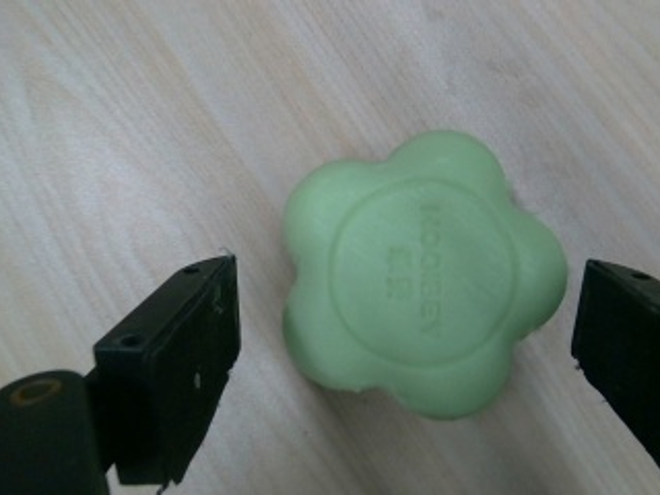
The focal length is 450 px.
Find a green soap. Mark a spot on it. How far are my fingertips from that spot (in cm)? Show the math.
Where the fingertips would meet: pixel (397, 273), depth ≈ 11.2 cm
Green soap: pixel (432, 267), depth ≈ 9.3 cm
Forward = object depth - fingertip depth = 9.3 - 11.2 = -1.9 cm
Right of the fingertips ≈ 0.6 cm
Down from the fingertips ≈ -0.2 cm
Total distance = √(forward² + right² + down²) = √((-1.9)² + 0.6² + (-0.2)²) = 2.0 cm
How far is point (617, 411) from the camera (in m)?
0.081
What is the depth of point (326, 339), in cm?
9.3
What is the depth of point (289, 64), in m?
0.130
